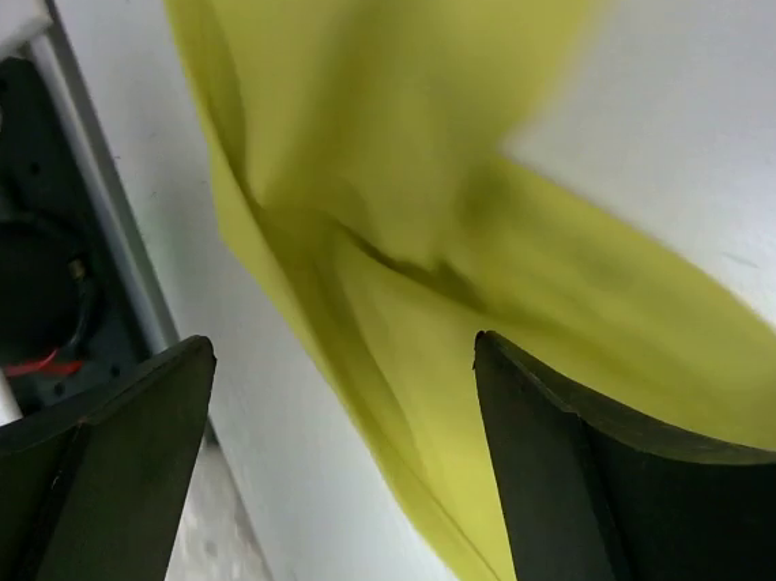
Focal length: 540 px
From the end effector fingertips to the trousers located at [373, 151] it is 8 cm.
